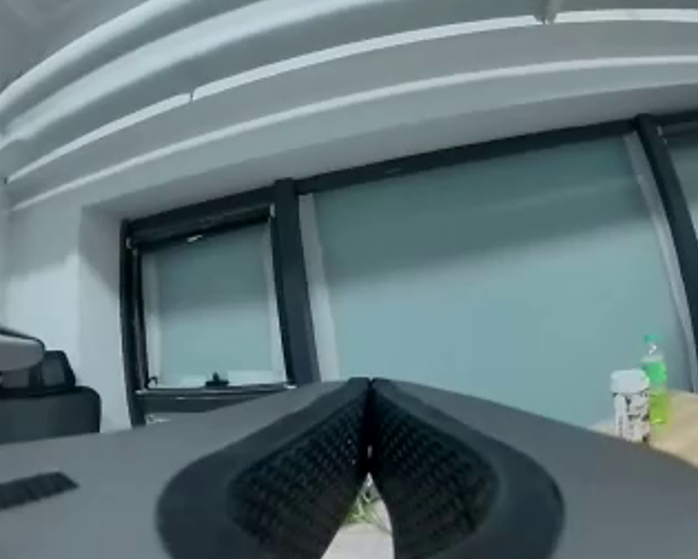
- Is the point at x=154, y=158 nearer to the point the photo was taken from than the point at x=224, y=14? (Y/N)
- N
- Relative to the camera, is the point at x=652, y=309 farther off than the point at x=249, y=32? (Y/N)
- Y
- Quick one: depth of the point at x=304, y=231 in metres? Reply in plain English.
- Its depth is about 1.413 m.
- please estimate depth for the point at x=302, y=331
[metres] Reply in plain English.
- Close to 1.316 m.
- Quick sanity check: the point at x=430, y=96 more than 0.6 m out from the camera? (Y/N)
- Y
